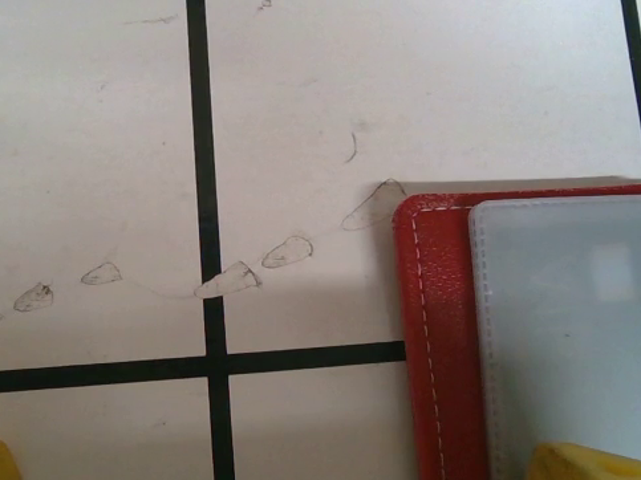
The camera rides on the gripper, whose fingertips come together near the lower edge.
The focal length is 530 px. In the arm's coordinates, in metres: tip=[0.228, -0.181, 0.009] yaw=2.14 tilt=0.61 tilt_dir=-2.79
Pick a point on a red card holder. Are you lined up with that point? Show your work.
Red card holder: pixel (431, 220)
Where the gripper would land if lowered straight down: (264, 461)
Offset right in the picture ≈ 0.031 m
Offset up in the picture ≈ 0.045 m
Picture right, in the arm's axes = (cos(yaw), sin(yaw)) = (cos(2.14), sin(2.14)) = (-0.539, 0.842)
Picture up, in the arm's axes = (-sin(yaw), cos(yaw)) = (-0.842, -0.539)
Move = offset right × picture right + offset up × picture up = 0.031 × (-0.539, 0.842) + 0.045 × (-0.842, -0.539) = (-0.055, 0.002) m
New position = tip + move = (0.228, -0.181) + (-0.055, 0.002) = (0.173, -0.179) m
Length of the move = √((-0.055)² + 0.002²) = 0.055 m
Lined up (within 0.02 m)? 0.055 ≥ 0.02, so no
